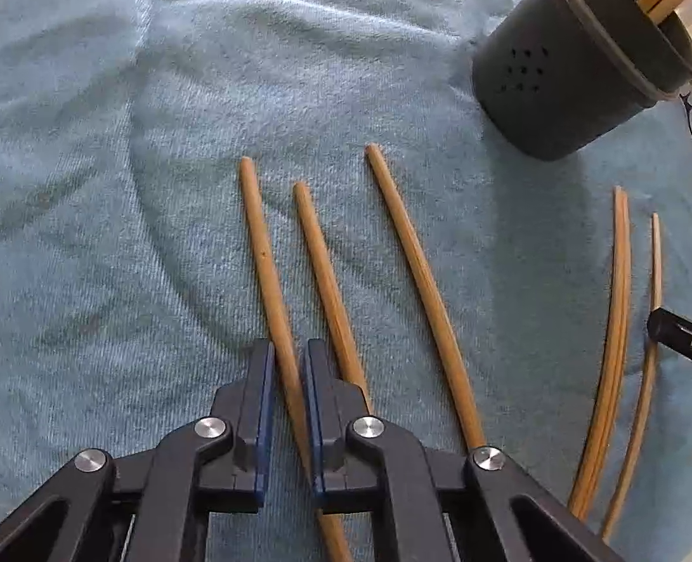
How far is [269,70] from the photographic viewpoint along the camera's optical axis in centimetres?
14.5

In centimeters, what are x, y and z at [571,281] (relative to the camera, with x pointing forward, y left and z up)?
(17.1, -11.3, -0.2)

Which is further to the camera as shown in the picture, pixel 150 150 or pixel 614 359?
pixel 614 359

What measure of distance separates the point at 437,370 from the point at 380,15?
6.74 inches

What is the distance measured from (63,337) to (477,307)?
156 millimetres

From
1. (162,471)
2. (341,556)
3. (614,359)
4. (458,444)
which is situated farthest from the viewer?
(614,359)

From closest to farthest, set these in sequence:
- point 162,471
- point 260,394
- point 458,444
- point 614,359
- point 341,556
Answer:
point 162,471, point 260,394, point 341,556, point 458,444, point 614,359

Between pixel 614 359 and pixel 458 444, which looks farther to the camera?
pixel 614 359

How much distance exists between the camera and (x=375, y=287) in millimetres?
142

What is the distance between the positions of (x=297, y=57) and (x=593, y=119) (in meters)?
0.14

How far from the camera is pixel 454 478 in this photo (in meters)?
0.07

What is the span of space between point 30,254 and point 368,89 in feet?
0.50

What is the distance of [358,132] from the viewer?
0.493 ft

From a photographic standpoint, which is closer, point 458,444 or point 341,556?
point 341,556

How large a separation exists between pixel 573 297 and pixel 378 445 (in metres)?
0.14

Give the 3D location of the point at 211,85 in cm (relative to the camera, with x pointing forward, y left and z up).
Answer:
(13.6, 5.3, 7.9)

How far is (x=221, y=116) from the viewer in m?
0.14

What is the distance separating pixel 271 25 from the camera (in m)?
0.15

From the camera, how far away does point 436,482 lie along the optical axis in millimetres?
72

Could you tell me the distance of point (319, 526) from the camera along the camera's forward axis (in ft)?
0.40

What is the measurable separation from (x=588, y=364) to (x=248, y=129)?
192mm

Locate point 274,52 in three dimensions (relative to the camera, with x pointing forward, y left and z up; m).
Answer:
(0.146, 0.028, 0.099)

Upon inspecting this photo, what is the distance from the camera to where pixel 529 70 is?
13.8 cm
